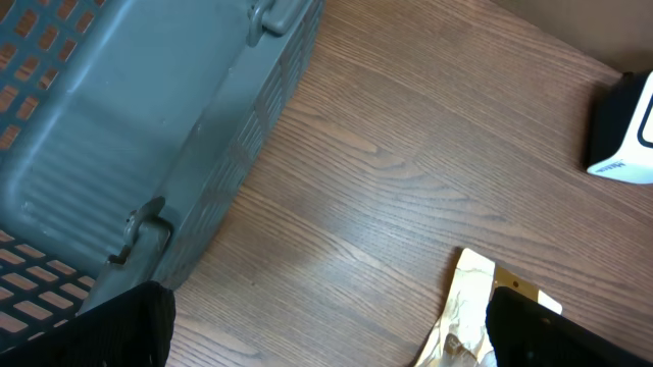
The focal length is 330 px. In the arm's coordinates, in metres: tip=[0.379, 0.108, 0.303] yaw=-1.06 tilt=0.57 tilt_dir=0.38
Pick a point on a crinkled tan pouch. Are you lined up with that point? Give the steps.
Crinkled tan pouch: pixel (459, 347)
Going straight down, the gripper lands at: (305, 238)
Offset right in the picture ≈ 0.187 m
Offset up in the picture ≈ -0.129 m
Picture right, in the arm's axes = (cos(yaw), sin(yaw)) = (cos(-1.06), sin(-1.06)) = (0.489, -0.872)
Picture up, in the arm's axes = (-sin(yaw), cos(yaw)) = (0.872, 0.489)
Move = offset right · picture right + offset up · picture up = 0.187 · (0.489, -0.872) + (-0.129) · (0.872, 0.489) = (-0.021, -0.226) m
New position = tip + move = (0.379, 0.108) + (-0.021, -0.226) = (0.358, -0.118) m
Distance to move = √((-0.021)² + (-0.226)²) = 0.227 m
Lined up (within 0.02 m)? 0.227 ≥ 0.02, so no
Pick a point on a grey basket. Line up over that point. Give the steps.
Grey basket: pixel (148, 83)
Going straight down, the gripper lands at: (305, 238)
Offset right in the picture ≈ -0.192 m
Offset up in the picture ≈ 0.185 m
Picture right, in the arm's axes = (cos(yaw), sin(yaw)) = (cos(-1.06), sin(-1.06)) = (0.489, -0.872)
Picture up, in the arm's axes = (-sin(yaw), cos(yaw)) = (0.872, 0.489)
Move = offset right · picture right + offset up · picture up = -0.192 · (0.489, -0.872) + 0.185 · (0.872, 0.489) = (0.067, 0.258) m
New position = tip + move = (0.379, 0.108) + (0.067, 0.258) = (0.446, 0.366) m
Distance to move = √(0.067² + 0.258²) = 0.267 m
Lined up to begin with (within 0.02 m)? 0.267 ≥ 0.02, so no
